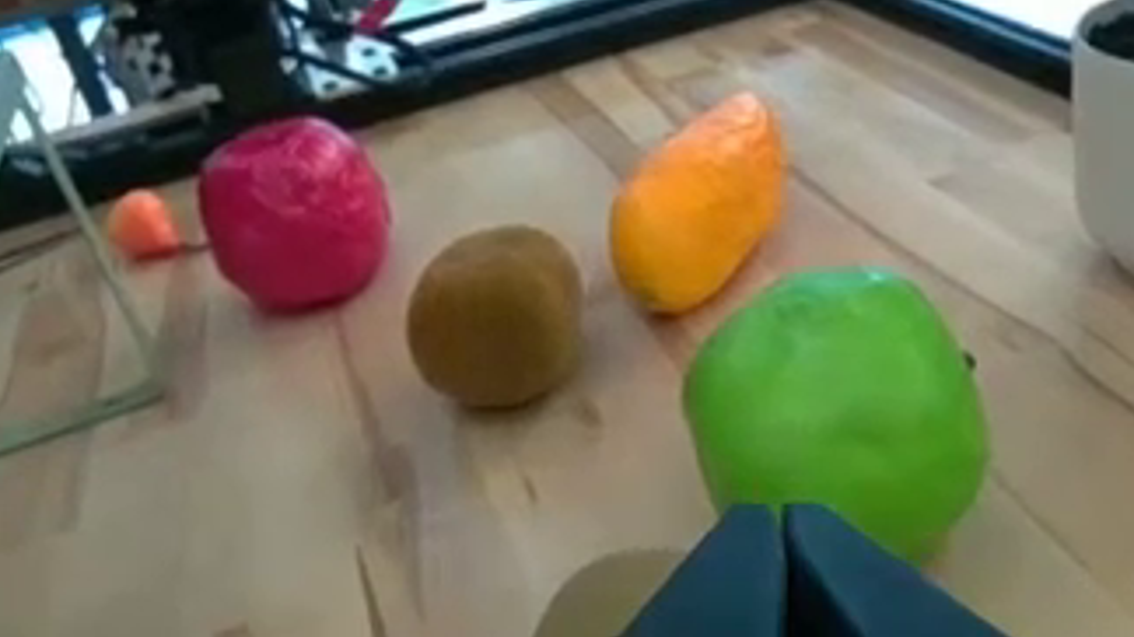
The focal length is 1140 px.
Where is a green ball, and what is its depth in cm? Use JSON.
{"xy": [831, 411], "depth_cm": 26.3}
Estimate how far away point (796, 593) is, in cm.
9.0
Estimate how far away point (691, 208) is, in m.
0.42
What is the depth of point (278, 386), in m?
0.44
